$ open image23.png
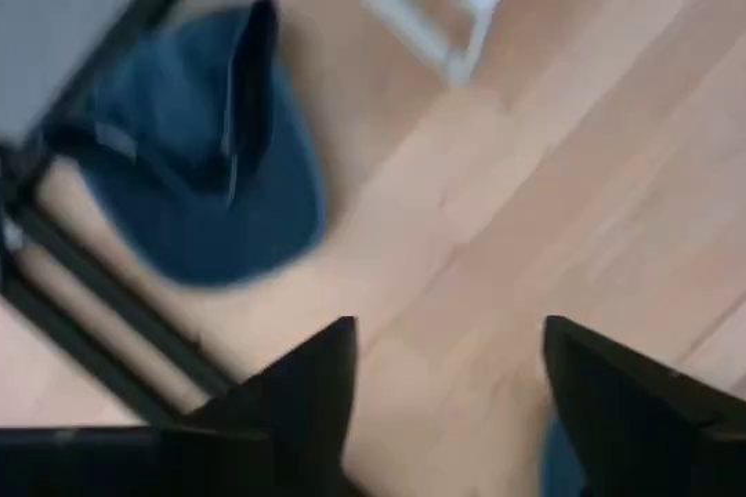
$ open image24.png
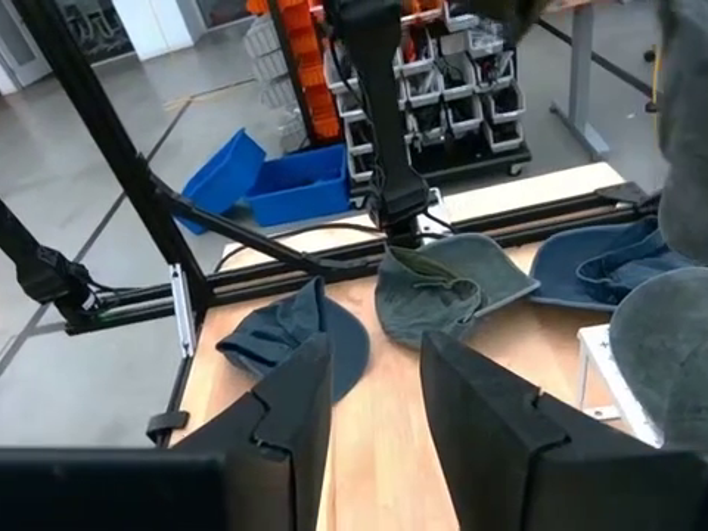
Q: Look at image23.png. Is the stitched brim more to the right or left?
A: Left
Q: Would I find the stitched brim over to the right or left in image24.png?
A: Right
